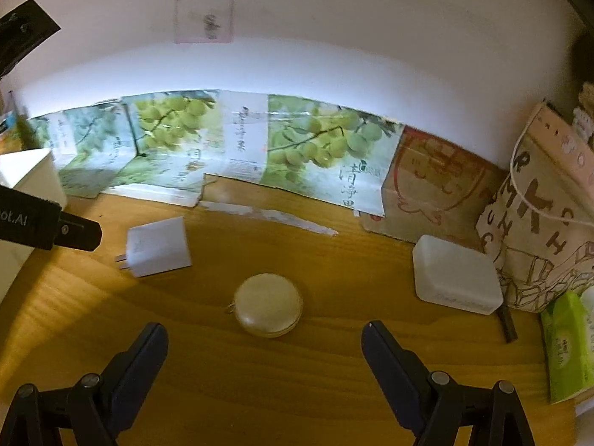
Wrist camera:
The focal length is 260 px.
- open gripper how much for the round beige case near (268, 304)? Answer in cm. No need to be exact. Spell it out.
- five centimetres
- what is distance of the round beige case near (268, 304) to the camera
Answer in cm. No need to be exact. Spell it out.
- twenty centimetres
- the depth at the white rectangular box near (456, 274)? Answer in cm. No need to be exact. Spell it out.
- twenty centimetres
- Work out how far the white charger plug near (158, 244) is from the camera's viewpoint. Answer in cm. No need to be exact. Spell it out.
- twenty-one centimetres
